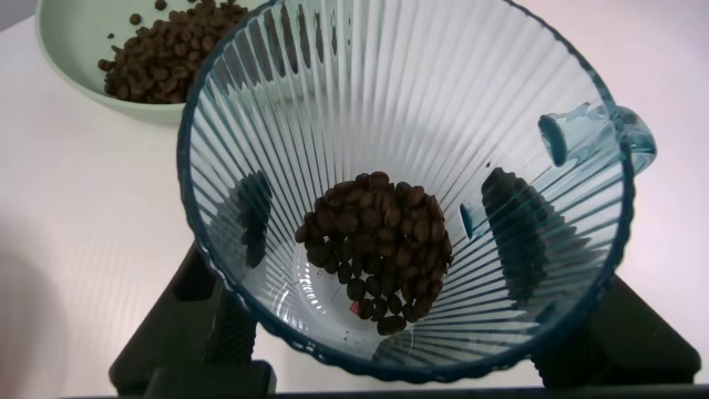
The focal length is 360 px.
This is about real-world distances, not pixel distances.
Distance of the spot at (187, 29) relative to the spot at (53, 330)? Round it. 7 inches
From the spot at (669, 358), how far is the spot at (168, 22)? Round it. 12 inches
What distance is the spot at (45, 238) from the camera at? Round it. 8 inches
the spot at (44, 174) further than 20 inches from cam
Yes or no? No
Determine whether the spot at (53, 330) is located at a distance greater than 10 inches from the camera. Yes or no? No
